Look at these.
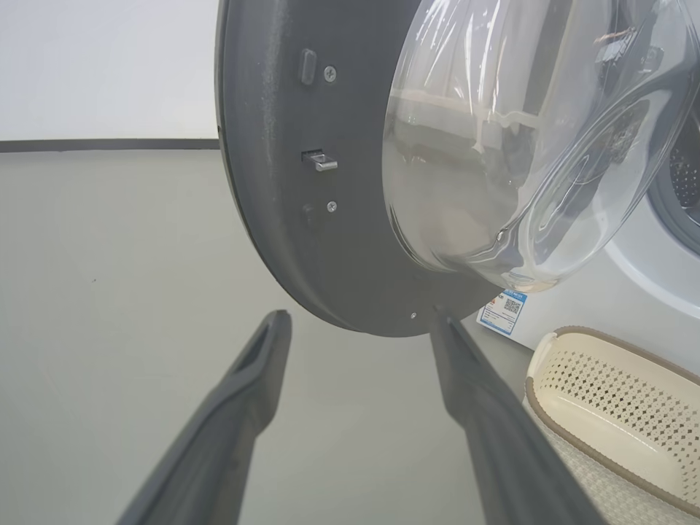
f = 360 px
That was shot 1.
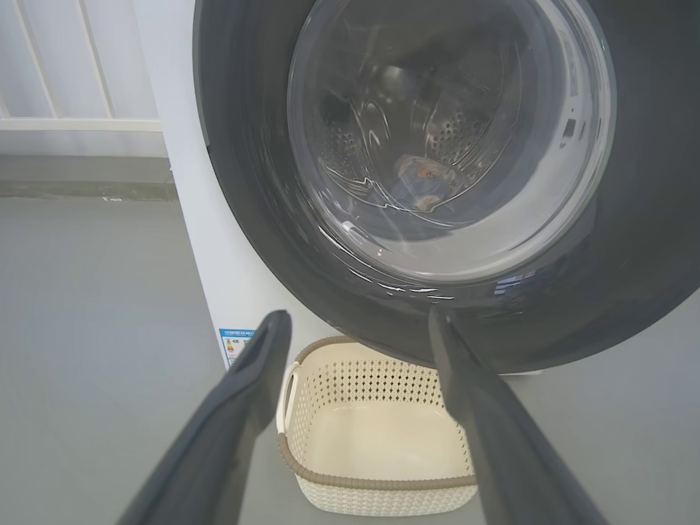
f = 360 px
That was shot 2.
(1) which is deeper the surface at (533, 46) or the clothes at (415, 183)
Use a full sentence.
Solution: Between the surface at (533, 46) and the clothes at (415, 183), the object deeper in the scene is the clothes at (415, 183).
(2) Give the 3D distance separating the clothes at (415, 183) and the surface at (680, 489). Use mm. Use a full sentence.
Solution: As the crow flies, the clothes at (415, 183) to the surface at (680, 489) is 561 millimetres.
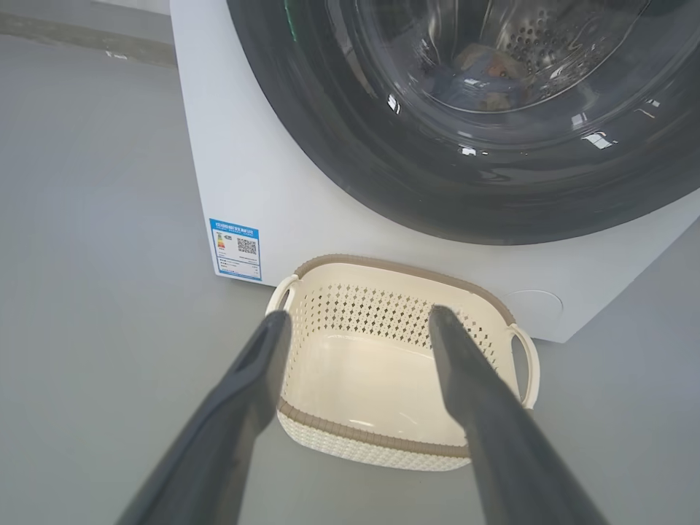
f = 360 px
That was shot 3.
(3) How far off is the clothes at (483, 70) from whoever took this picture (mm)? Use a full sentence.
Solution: In this image, the depth of the clothes at (483, 70) is roughly 325 millimetres.
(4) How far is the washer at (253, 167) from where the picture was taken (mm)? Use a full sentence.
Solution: In this image, the depth of the washer at (253, 167) is roughly 419 millimetres.
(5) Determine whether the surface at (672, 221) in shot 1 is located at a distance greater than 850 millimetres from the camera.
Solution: No.
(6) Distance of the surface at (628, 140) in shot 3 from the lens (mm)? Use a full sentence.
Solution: Measured from the camera, the surface at (628, 140) in shot 3 is 299 millimetres away.
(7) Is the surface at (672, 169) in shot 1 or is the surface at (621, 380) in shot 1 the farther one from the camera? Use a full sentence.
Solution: Between the surface at (672, 169) in shot 1 and the surface at (621, 380) in shot 1, the greater distance from the camera belongs to the surface at (621, 380) in shot 1.
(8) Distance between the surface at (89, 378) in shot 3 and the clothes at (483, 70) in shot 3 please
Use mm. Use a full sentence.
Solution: The distance separating the surface at (89, 378) in shot 3 and the clothes at (483, 70) in shot 3 is roughly 498 millimetres.
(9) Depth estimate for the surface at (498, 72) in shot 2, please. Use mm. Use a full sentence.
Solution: The estimated depth of the surface at (498, 72) in shot 2 from the camera is 382 millimetres.
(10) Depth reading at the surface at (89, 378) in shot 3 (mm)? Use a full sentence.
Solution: The surface at (89, 378) in shot 3 lies at roughly 380 millimetres from the camera.
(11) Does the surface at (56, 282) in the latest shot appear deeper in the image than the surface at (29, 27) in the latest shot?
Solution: No.
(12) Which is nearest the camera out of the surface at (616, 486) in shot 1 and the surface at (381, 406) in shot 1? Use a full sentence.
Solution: For the surface at (616, 486) in shot 1 versus the surface at (381, 406) in shot 1, closer to the camera is the surface at (616, 486) in shot 1.
